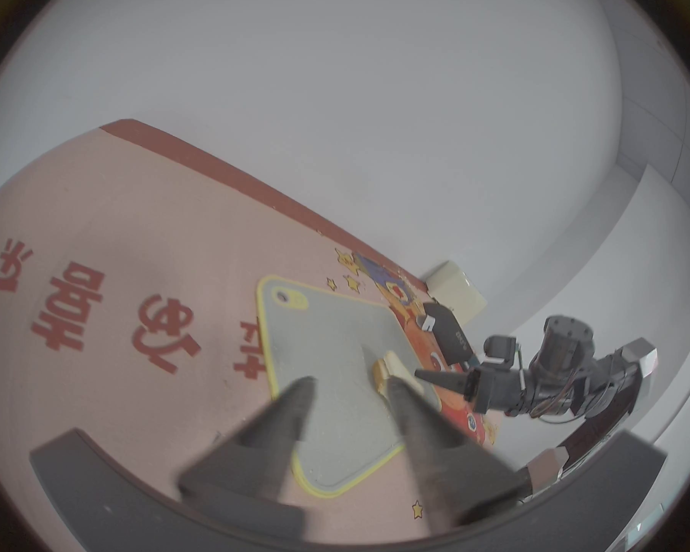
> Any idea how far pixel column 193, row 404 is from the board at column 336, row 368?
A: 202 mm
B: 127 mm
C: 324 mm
B: 127 mm
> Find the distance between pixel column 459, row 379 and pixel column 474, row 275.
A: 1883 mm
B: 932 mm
B: 932 mm
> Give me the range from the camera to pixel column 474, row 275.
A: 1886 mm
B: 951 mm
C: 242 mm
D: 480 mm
B: 951 mm
